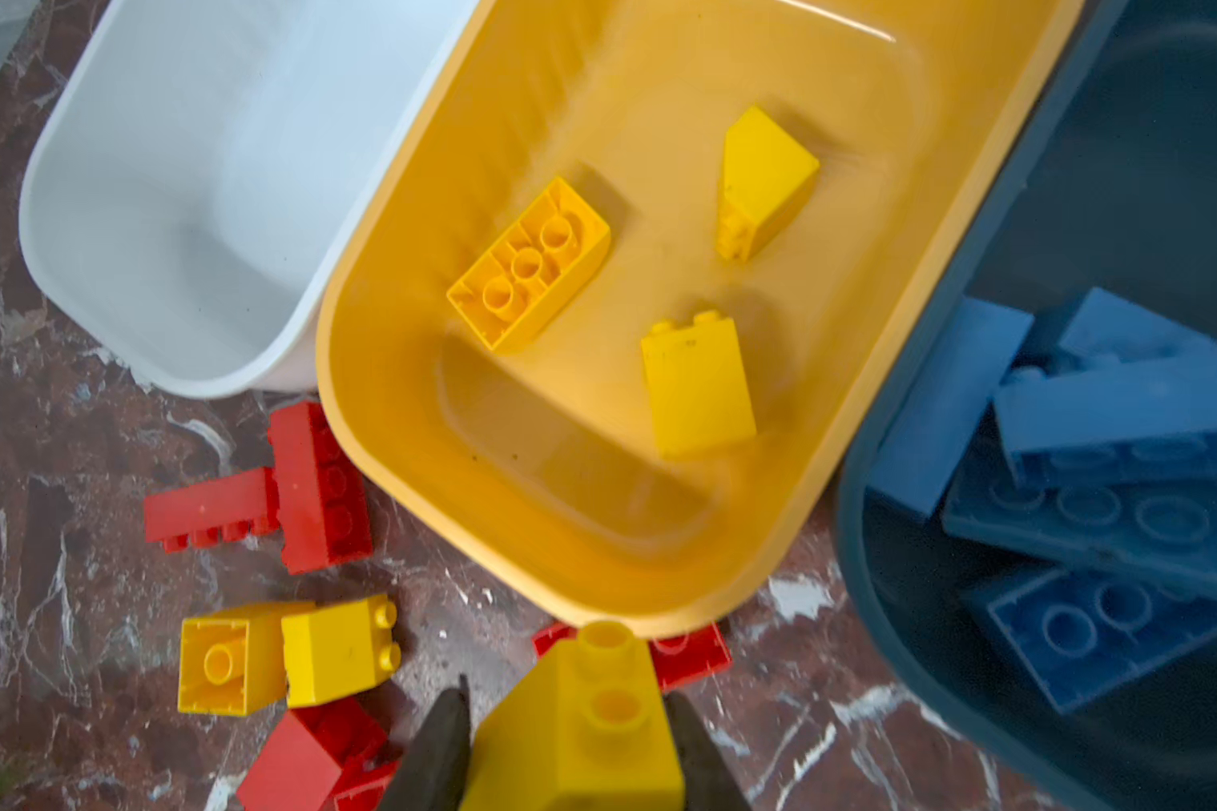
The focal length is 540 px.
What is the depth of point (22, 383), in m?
0.309
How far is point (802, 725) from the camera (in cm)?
19.3
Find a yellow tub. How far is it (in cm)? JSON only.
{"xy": [892, 33], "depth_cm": 20.6}
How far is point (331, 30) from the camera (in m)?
0.282
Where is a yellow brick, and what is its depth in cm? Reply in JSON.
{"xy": [337, 644], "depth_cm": 21.5}
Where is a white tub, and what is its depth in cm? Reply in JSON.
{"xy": [263, 59], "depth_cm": 28.4}
